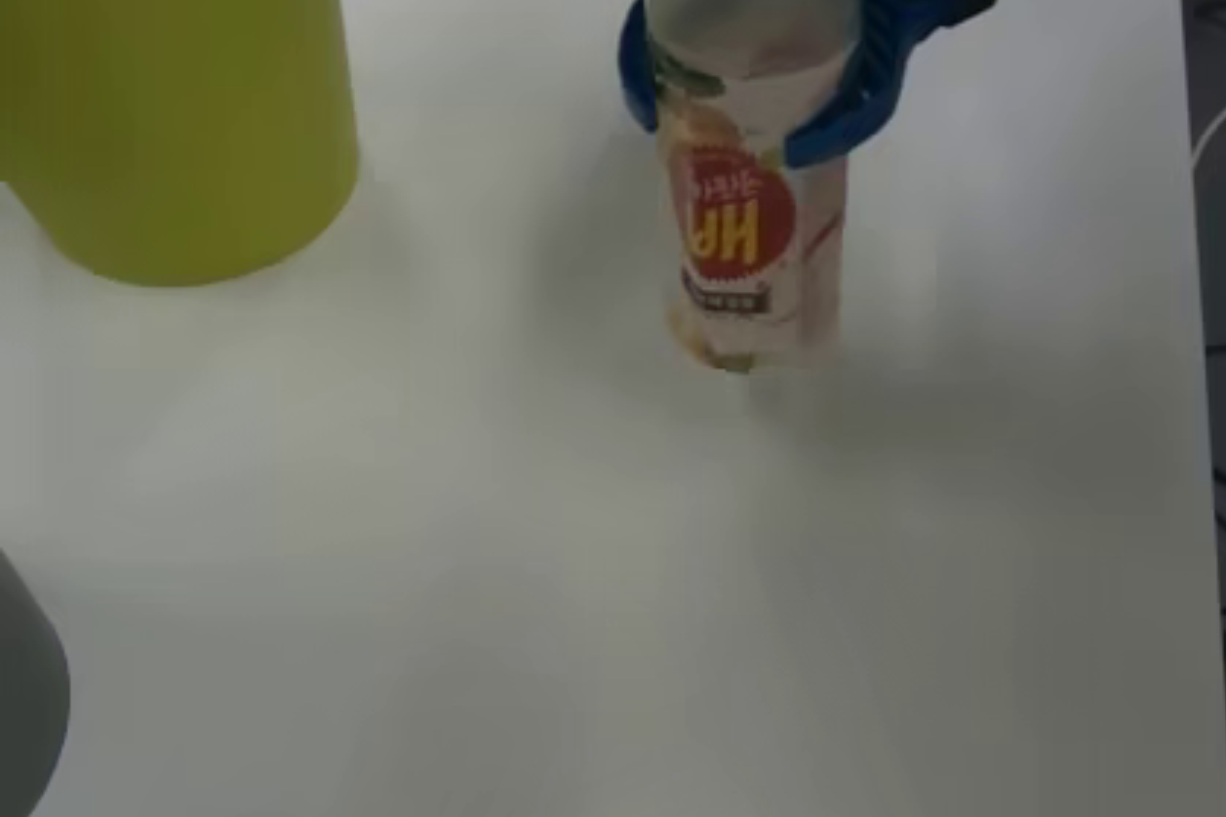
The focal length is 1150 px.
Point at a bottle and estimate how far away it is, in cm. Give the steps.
Location: (753, 7)
Opposite edges: (653, 57), (847, 57)
Size in the image = 847 - 653 = 194 px
Actual size ≈ 5.6 cm
Depth = focal length · actual size / size in the image = 1150 · 5.6 / 194 = 33.2 cm
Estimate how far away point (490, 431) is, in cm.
48.7
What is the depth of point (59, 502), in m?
0.47
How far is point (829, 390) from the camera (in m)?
0.50
